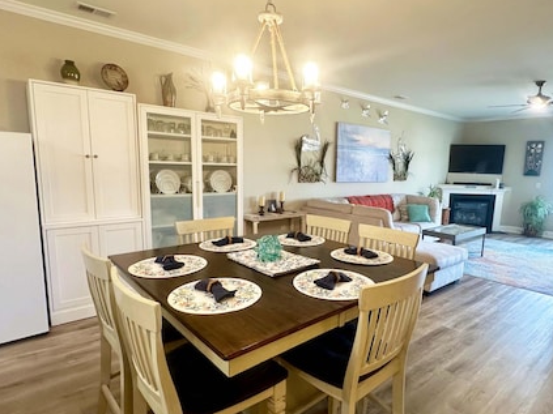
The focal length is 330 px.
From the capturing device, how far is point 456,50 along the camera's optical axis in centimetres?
325

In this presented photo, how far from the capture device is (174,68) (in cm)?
359

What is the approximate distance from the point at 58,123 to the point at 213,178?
1.48m

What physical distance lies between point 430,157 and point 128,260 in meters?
6.77

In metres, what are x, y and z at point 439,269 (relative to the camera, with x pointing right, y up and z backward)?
(1.84, -0.70, -3.47)

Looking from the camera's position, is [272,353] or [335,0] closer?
[272,353]

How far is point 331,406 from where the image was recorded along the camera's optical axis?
6.07 ft

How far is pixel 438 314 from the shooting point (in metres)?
3.05

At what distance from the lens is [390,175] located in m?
6.19

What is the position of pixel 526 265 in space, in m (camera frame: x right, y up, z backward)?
(3.75, -0.88, -4.52)

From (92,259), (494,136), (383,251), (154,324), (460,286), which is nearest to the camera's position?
(154,324)

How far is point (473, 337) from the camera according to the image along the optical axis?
2.61 metres

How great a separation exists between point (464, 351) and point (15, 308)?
3.50 m

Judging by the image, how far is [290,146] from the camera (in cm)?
470

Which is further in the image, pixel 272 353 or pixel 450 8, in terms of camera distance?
pixel 450 8

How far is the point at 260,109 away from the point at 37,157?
1928mm

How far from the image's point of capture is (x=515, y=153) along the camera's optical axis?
671 cm

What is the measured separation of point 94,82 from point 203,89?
1.03 metres

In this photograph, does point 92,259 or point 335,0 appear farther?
point 335,0

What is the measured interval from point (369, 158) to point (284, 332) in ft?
16.4

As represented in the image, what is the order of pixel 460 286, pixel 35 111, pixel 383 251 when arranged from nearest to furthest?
pixel 383 251
pixel 35 111
pixel 460 286

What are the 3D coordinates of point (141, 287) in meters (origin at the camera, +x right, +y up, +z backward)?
(-0.63, -0.39, -1.64)

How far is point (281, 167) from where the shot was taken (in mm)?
4648
